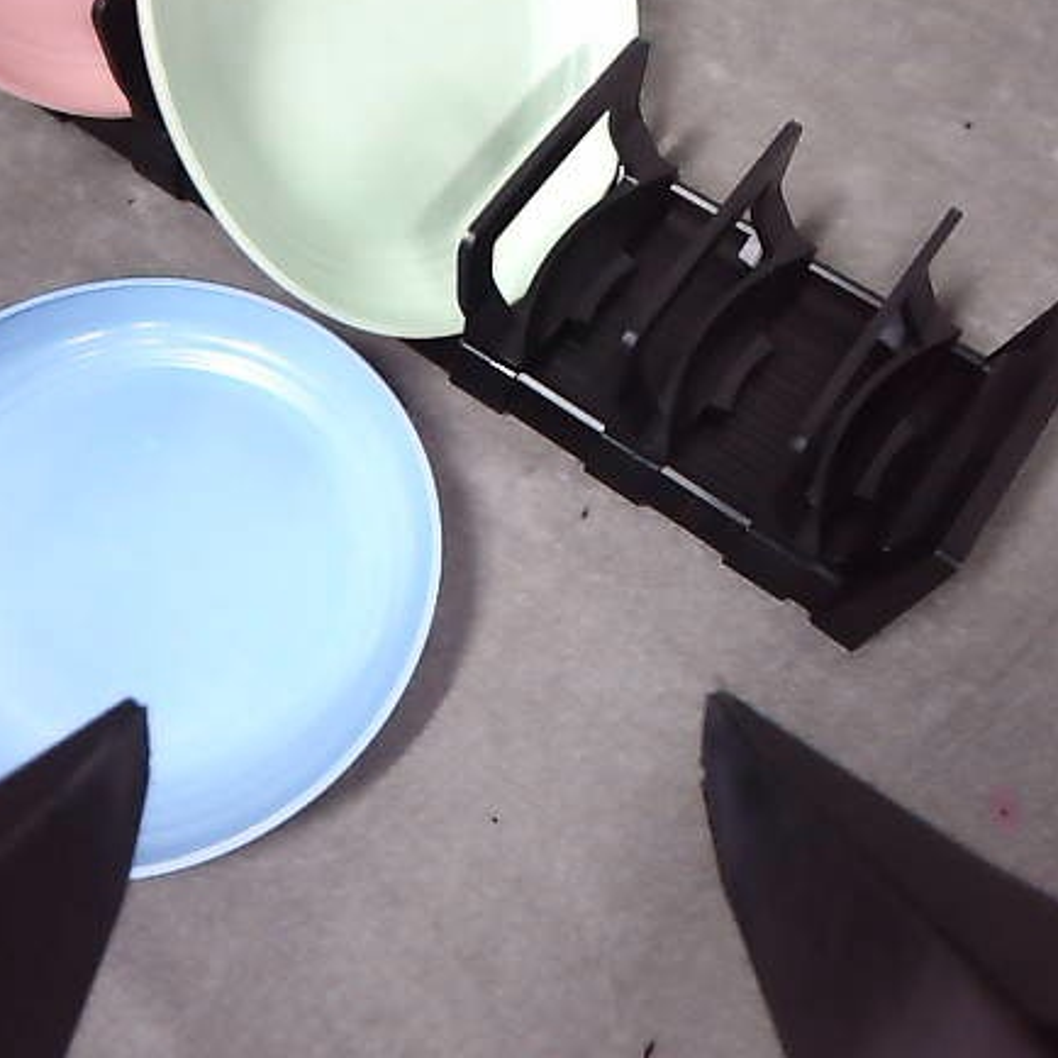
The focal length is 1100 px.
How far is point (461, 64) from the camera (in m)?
0.391
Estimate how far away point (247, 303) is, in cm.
38.1
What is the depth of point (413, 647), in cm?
33.6
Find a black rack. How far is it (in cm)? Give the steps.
Location: (813, 422)
Opposite edges: (516, 174), (1011, 476)
Apparent span = sqrt((1011 - 516)^2 + (476 - 174)^2) = 580 px
Real span: about 16.8 cm
Depth = focal length * real span / apparent span = 1100 * 16.8 / 580 = 31.9 cm
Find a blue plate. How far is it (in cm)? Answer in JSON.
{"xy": [147, 491], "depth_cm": 37.4}
